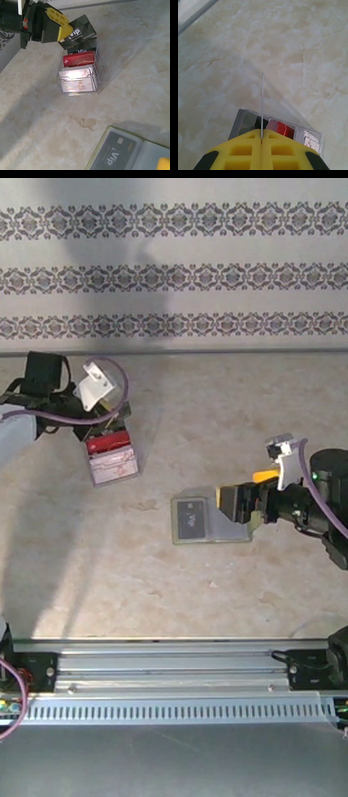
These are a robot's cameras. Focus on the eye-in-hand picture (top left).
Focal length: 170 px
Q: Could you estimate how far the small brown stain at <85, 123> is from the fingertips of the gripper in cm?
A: About 27.8 cm.
